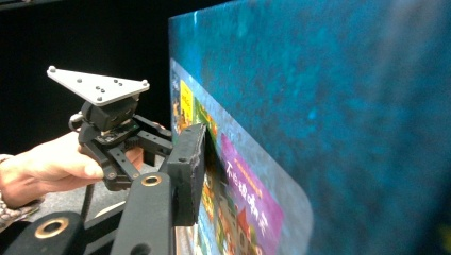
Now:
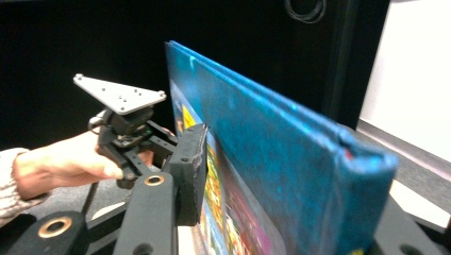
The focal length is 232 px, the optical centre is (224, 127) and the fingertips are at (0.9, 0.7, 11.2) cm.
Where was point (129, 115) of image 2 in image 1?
[108, 106]
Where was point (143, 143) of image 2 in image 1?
[129, 139]
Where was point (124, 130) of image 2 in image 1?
[106, 124]
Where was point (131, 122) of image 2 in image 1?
[112, 115]
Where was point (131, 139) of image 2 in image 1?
[115, 135]
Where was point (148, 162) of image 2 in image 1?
[139, 160]
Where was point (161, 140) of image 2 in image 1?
[150, 135]
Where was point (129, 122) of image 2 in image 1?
[109, 115]
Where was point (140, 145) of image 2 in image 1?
[127, 141]
